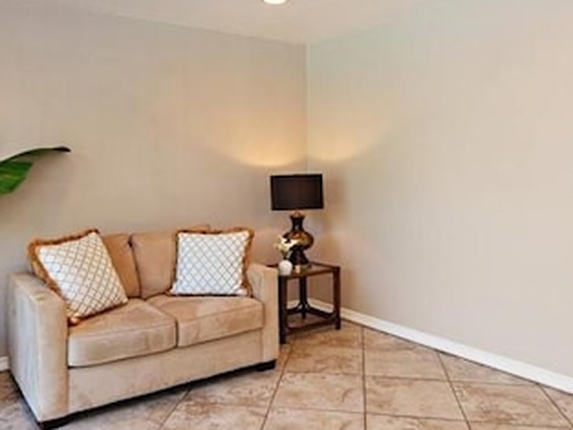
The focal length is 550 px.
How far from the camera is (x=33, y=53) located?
3401mm

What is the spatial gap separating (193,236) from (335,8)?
184 cm

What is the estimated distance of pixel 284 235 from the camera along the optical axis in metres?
4.52

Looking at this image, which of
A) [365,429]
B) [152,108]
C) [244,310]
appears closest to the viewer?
[365,429]

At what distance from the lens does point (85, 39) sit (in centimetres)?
359

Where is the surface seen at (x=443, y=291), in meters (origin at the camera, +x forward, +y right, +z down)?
(3.82, 1.06, 0.51)

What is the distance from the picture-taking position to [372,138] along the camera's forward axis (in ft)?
13.9

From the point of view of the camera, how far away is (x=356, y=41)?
14.1 ft

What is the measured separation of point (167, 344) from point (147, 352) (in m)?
0.12

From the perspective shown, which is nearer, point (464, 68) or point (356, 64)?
point (464, 68)

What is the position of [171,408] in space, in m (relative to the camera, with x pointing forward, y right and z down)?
(2.96, -0.62, 1.02)

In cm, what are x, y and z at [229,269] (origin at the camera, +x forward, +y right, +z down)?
(354, -37, 34)

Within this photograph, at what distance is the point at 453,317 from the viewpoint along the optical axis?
3780 mm

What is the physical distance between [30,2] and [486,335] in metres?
3.59

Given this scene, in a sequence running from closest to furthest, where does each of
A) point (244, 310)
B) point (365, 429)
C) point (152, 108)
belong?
point (365, 429) → point (244, 310) → point (152, 108)

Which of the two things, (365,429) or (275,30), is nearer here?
(365,429)

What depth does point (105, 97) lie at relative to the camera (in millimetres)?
3709

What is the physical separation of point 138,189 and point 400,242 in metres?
1.95

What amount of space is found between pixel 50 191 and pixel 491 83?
113 inches

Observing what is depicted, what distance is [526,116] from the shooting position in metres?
3.24

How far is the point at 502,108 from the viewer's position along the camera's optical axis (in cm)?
336

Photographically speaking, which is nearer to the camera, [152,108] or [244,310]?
[244,310]

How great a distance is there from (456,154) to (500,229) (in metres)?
0.56
